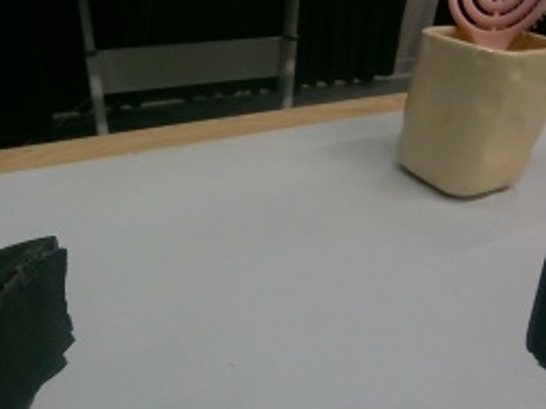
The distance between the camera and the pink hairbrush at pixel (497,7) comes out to three hundred thirty-two millimetres.
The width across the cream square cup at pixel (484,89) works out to ninety-nine millimetres.
